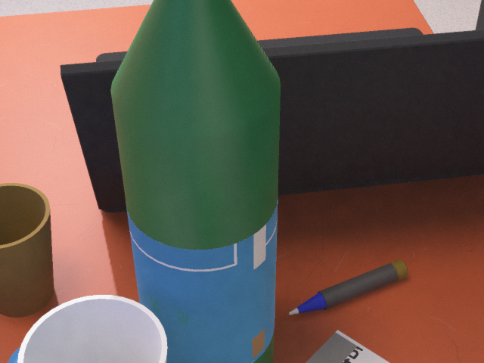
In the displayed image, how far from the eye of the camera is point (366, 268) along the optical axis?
645mm

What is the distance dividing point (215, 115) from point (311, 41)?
50.4 centimetres

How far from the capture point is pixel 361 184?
28.09 inches

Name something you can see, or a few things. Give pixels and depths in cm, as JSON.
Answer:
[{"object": "marker", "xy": [354, 287], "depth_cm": 61.3}]

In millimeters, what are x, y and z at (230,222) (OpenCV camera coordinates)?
(-6, 22, 438)

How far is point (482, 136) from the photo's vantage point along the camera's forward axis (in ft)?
2.150

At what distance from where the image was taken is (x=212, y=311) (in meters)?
0.481

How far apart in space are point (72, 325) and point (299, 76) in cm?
20.9

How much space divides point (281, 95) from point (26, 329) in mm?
253

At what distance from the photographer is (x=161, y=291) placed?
0.479 meters

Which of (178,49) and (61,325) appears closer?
(178,49)

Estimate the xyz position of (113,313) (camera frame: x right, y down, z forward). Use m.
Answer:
(-0.076, 0.078, 0.485)

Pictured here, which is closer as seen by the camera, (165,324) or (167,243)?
(167,243)

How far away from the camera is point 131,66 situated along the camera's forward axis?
40.5 cm

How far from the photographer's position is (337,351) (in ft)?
1.830

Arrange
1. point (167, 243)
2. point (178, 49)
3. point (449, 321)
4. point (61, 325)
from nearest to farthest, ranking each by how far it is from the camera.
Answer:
point (178, 49) < point (167, 243) < point (61, 325) < point (449, 321)

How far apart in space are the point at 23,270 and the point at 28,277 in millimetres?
11

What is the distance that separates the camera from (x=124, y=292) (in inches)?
24.77
